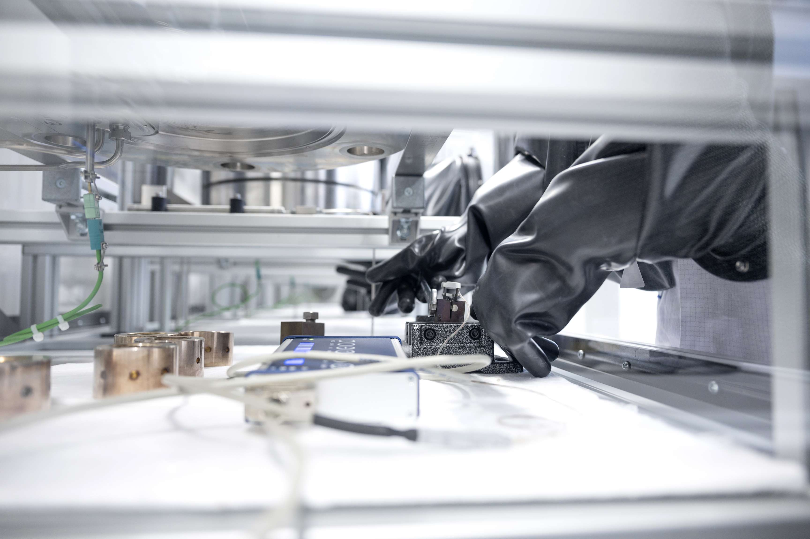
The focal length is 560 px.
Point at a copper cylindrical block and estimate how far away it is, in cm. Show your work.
Pixel: (130, 368)
Edge pixels: (93, 377), (176, 355)
Size in pixels = √((176 − 93)² + (377 − 355)²) = 86 px
Physical size ≈ 6.7 cm
Distance = focal length × physical size ÷ size in pixels = 560 × 6.7 ÷ 86 = 43.6 cm
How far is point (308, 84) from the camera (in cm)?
34.7
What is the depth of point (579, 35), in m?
0.35
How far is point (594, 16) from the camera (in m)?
0.35
